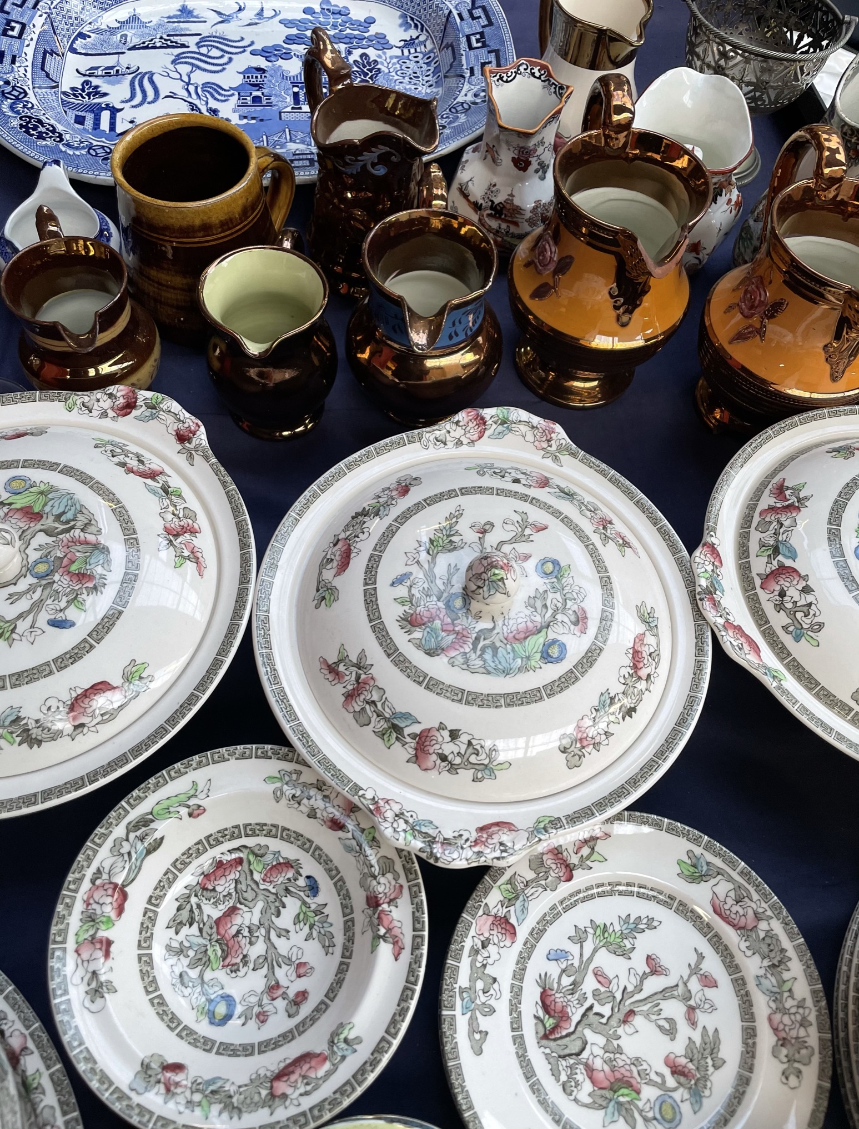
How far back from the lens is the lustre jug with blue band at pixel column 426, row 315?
0.631 m.
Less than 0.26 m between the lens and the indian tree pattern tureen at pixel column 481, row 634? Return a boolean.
False
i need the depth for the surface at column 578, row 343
0.611 m.
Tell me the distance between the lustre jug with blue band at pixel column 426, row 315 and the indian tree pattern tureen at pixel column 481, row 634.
0.209 m.
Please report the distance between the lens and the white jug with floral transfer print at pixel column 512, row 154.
0.659 m.
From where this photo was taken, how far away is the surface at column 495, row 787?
0.517 m.
